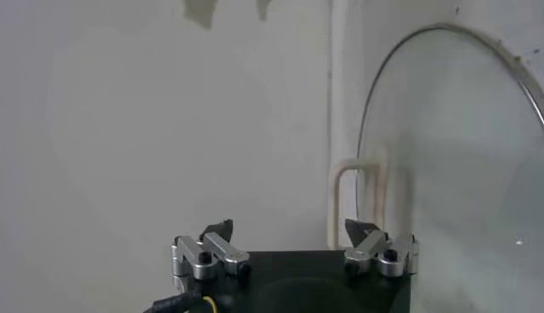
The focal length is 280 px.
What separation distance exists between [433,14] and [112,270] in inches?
30.00

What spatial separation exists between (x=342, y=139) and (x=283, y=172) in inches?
6.93

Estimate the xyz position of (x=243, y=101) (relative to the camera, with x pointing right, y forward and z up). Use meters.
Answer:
(-0.066, 0.592, 0.122)

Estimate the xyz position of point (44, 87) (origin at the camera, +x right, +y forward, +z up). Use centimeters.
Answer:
(-48.4, 58.1, 15.1)

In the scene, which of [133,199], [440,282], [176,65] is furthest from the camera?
[133,199]

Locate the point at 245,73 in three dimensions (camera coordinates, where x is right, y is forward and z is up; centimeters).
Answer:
(-6.2, 58.3, 17.8)

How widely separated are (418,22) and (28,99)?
0.732 m

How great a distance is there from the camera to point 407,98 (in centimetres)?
24.9

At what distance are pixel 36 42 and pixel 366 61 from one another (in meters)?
0.654

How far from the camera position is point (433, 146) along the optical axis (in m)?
0.210

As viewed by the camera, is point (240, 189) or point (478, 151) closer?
point (478, 151)

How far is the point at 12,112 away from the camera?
1.926 ft

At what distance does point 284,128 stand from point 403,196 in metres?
0.369

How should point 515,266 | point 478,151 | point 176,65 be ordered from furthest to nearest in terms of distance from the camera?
point 176,65 > point 478,151 > point 515,266

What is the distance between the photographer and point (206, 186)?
62.1 cm

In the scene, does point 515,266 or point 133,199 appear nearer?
point 515,266

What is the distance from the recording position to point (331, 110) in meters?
0.587

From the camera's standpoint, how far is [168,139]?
603 mm

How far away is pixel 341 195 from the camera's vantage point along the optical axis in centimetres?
50.5

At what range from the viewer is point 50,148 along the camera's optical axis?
60.1 centimetres

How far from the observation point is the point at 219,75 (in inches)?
22.95

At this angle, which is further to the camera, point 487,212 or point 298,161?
point 298,161

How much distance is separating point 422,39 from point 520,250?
0.540 ft
